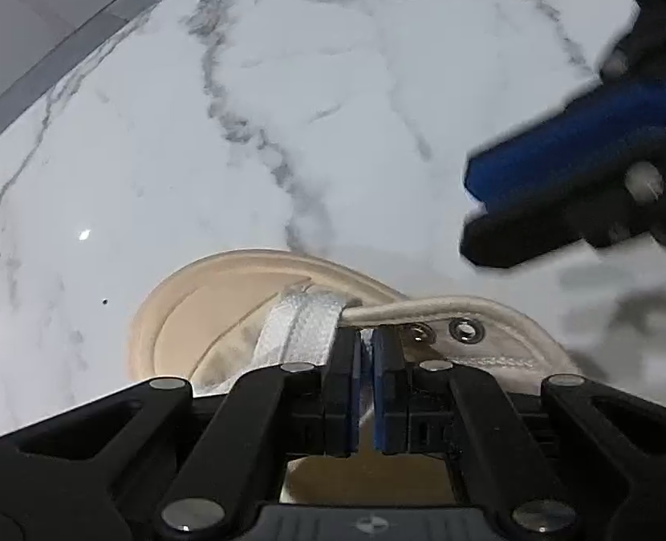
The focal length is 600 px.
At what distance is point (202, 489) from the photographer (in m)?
0.07

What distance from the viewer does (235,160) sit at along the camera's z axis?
0.35 meters

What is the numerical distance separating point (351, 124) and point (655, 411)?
11.02 inches

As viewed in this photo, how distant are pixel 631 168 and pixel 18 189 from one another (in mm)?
411

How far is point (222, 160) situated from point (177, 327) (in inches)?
6.34

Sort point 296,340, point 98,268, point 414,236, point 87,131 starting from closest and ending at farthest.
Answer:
point 296,340, point 414,236, point 98,268, point 87,131

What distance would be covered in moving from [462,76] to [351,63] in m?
0.07

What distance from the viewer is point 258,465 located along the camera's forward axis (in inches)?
3.11

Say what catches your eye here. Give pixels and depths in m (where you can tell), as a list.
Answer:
- white lace (300,328)
- beige shoe (208,304): 0.221 m

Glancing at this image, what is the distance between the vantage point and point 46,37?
130.2cm

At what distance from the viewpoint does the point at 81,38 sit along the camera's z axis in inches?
52.66

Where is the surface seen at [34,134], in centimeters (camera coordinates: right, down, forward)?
(-24.1, -10.2, 42.7)

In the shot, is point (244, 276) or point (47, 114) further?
point (47, 114)

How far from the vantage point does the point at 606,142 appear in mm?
116

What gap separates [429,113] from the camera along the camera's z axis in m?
0.33

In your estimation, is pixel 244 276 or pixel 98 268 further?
pixel 98 268

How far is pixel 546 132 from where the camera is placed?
12.4 centimetres

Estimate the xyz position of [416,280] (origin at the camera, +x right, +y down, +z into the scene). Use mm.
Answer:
(38, 5, 276)
